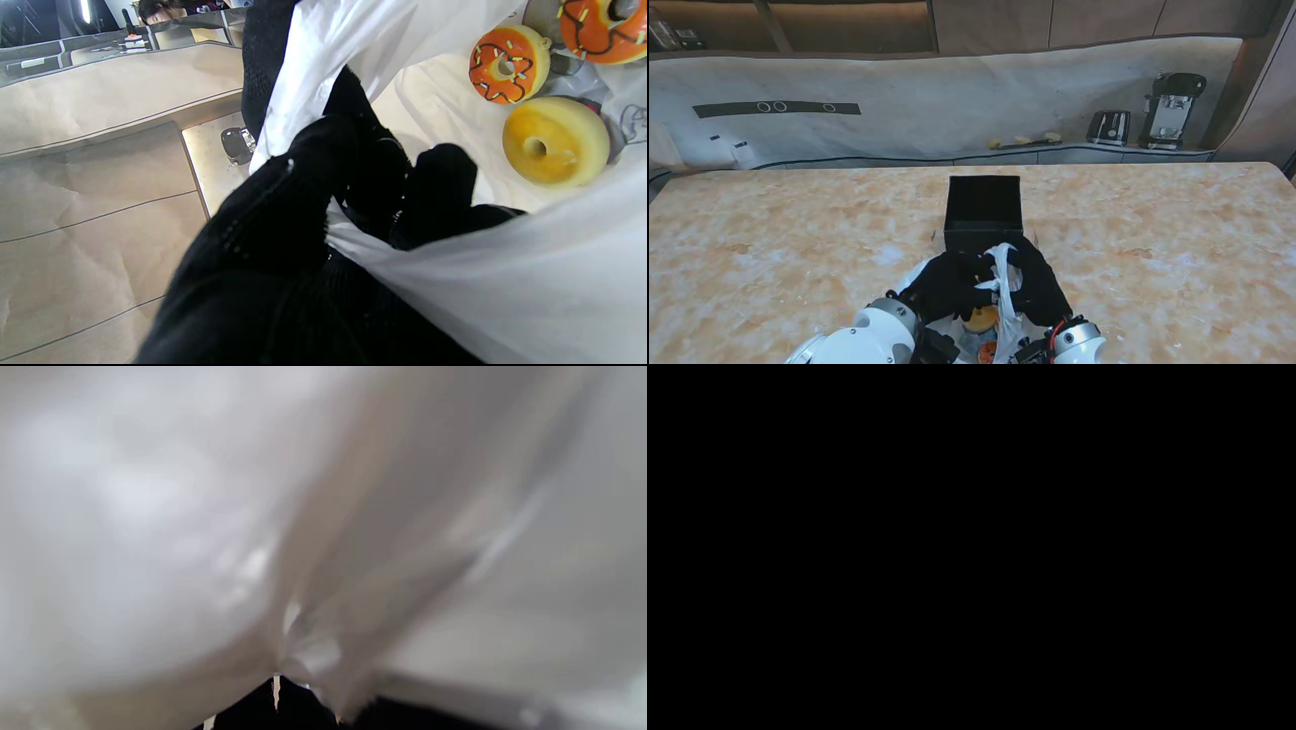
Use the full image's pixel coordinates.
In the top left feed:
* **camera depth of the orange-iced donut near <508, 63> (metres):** 0.224
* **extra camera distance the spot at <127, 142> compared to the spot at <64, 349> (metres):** 0.276
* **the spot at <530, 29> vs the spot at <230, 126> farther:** spot at <230, 126>
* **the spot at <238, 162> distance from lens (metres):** 0.749
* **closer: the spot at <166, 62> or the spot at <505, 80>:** spot at <505, 80>
